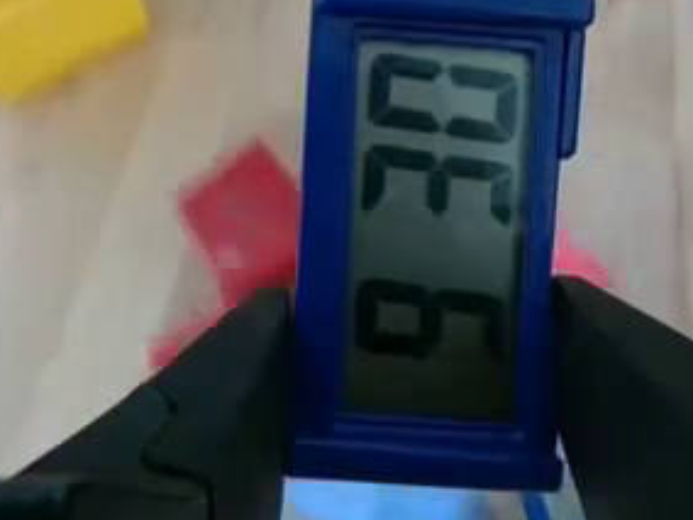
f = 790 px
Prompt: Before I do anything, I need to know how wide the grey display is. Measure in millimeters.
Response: 20 mm

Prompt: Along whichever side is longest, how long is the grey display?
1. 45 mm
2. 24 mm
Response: 1

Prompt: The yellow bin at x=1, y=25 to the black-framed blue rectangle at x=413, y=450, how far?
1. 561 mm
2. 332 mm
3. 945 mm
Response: 2

